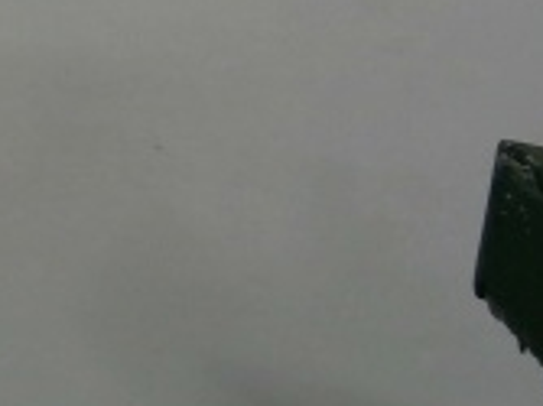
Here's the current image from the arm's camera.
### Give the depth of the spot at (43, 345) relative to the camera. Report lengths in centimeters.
13.7

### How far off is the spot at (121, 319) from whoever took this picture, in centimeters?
14.3

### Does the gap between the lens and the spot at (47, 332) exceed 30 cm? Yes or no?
no

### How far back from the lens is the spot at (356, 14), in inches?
7.9

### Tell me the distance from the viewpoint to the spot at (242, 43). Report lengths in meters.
0.187

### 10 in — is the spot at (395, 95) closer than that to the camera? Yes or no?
yes

